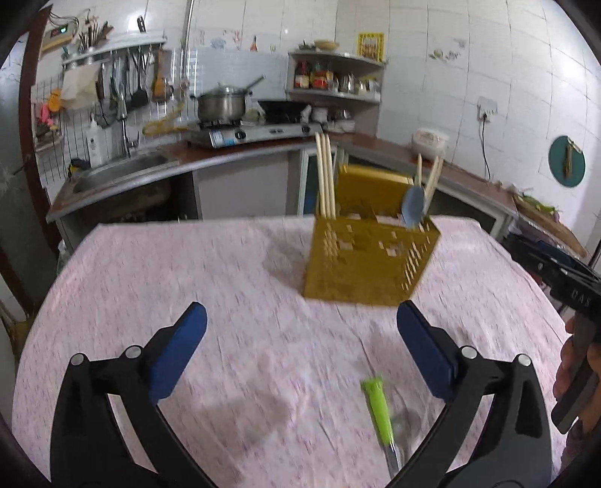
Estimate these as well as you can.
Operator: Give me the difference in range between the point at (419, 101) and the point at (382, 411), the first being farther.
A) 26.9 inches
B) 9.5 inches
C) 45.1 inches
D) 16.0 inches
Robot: C) 45.1 inches
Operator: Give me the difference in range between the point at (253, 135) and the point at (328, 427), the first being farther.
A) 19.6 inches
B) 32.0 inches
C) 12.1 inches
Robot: B) 32.0 inches
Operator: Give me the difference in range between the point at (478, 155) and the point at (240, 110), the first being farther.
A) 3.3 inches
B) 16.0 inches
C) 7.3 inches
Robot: C) 7.3 inches
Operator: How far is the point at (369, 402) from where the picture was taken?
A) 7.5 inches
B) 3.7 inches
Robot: A) 7.5 inches
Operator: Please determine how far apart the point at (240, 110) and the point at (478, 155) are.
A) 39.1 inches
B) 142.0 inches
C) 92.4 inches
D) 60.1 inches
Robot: D) 60.1 inches
